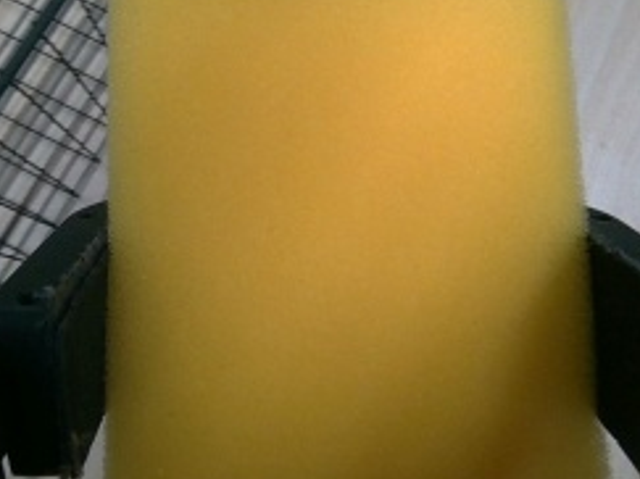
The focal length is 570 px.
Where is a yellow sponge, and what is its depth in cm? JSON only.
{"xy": [346, 222], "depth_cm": 7.7}
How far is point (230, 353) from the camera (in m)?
0.08
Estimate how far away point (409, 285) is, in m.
0.08
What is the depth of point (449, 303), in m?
0.08
